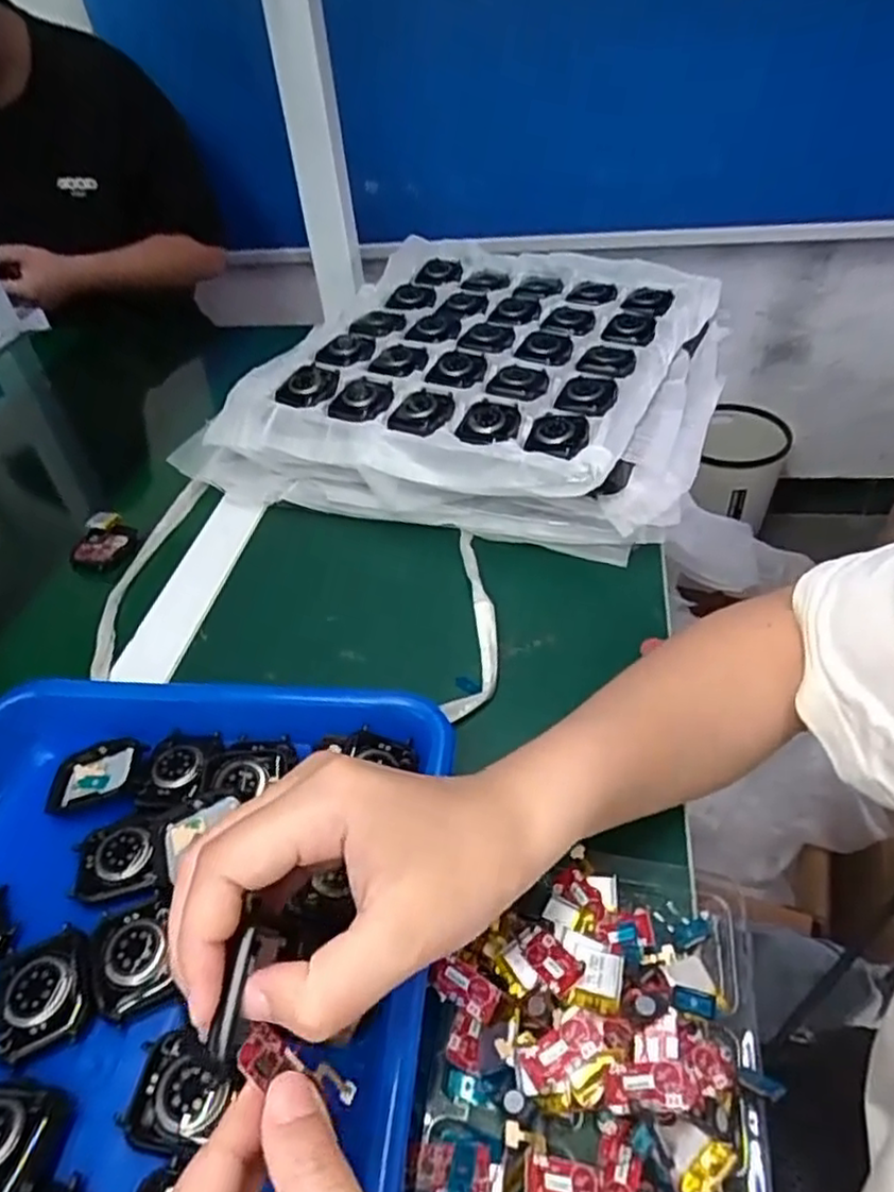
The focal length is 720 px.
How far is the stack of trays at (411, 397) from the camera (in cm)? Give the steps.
Endpoints: (230, 390), (698, 468)
Physical size ≈ 36.8 cm
Apparent size = √((698 − 230)² + (468 − 390)²) = 474 px
Distance from the camera = focal length × physical size / apparent size = 720 × 36.8 / 474 = 55.9 cm
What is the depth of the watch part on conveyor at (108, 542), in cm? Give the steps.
Endpoints: (75, 545), (137, 544)
Physical size ≈ 4.5 cm
Apparent size = √((137 − 75)² + (545 − 544)²) = 62 px
Distance from the camera = focal length × physical size / apparent size = 720 × 4.5 / 62 = 52.3 cm
